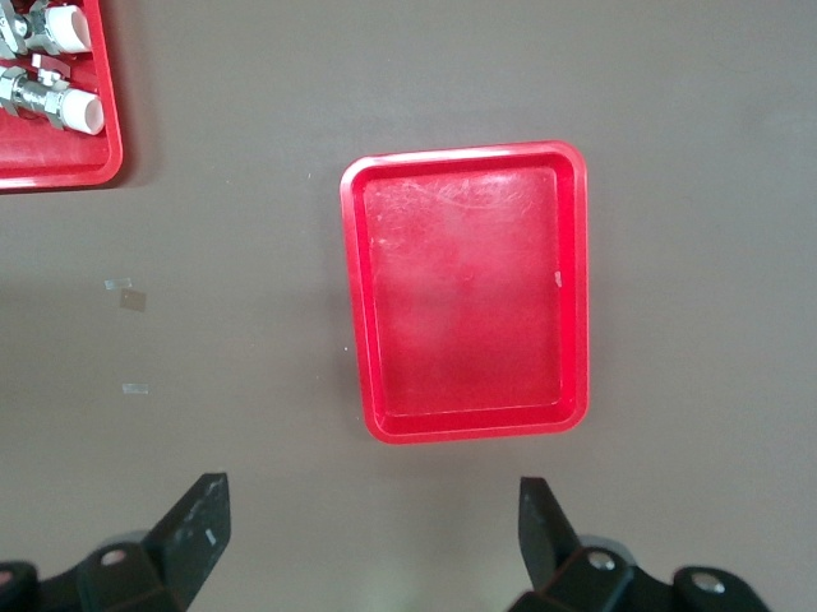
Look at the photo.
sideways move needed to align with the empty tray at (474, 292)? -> Best guess: 3.5 in right.
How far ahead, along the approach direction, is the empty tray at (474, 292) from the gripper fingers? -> 16.6 in more.
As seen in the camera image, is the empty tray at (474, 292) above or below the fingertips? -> The empty tray at (474, 292) appears above the fingertips in the camera image.
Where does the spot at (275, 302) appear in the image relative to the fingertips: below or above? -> In the image, the spot at (275, 302) is above the fingertips.
